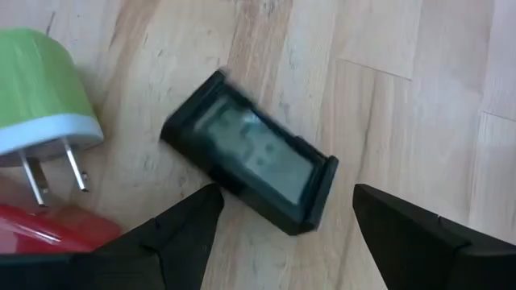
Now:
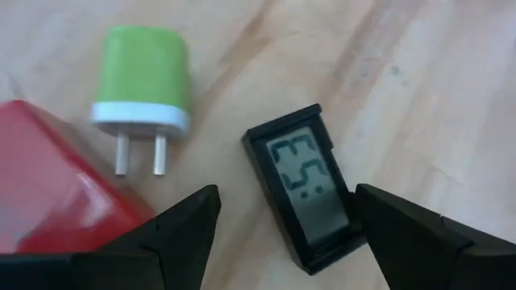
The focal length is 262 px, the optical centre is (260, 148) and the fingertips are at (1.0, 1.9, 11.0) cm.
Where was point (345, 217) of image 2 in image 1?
[307, 163]
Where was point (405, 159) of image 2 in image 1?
[348, 73]
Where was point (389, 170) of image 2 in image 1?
[335, 90]
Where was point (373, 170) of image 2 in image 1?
[319, 96]
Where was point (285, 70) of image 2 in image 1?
[188, 22]
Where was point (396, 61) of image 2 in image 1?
out of view
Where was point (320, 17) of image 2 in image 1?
out of view
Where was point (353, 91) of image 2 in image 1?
[271, 20]
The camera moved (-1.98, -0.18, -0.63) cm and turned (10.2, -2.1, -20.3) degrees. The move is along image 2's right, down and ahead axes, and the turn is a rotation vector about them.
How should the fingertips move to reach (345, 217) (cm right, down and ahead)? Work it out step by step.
Match in image 1: (307, 163)
Lens distortion: small
Without the rotation = (307, 163) rotated by (-10.2, 2.1, 20.3) degrees = (302, 228)
Parallax in x = 302 - 345 = -43 px
Pixels from centre = 302 - 260 = 42 px
Depth = (focal length × move right - pixels from centre × move ahead) / parallax = (262 × (-1.98) - 42 × (-0.63)) / (-43) = (-518.76 - (-26.46)) / (-43) = -492.3 / (-43) = 11.4 cm
Right of the camera = (x - centre x) × depth / focal length = (345 - 260) × 11.4 / 262 = 3.7 cm
Down from the camera = (y - centre y) × depth / focal length = (217 - 148) × 11.4 / 262 = 3.0 cm
From the fingertips = (right, down, depth) - fingertips = (3.7, 3.0, 11.4) - (1.0, 1.9, 11.0) = (2.7, 1.1, 0.4) cm
Between the fingers? maybe
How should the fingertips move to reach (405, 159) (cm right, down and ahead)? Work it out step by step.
Match in image 1: (348, 73)
Lens distortion: small
Without the rotation = (348, 73) rotated by (-10.2, 2.1, 20.3) degrees = (369, 156)
Parallax in x = 369 - 405 = -36 px
Pixels from centre = 369 - 260 = 109 px
Depth = (focal length × move right - pixels from centre × move ahead) / parallax = (262 × (-1.98) - 109 × (-0.63)) / (-36) = (-518.76 - (-68.67)) / (-36) = -450.09 / (-36) = 12.5 cm
Right of the camera = (x - centre x) × depth / focal length = (405 - 260) × 12.5 / 262 = 6.9 cm
Down from the camera = (y - centre y) × depth / focal length = (159 - 148) × 12.5 / 262 = 0.5 cm
From the fingertips = (right, down, depth) - fingertips = (6.9, 0.5, 12.5) - (1.0, 1.9, 11.0) = (5.9, -1.4, 1.5) cm
Between the fingers? no
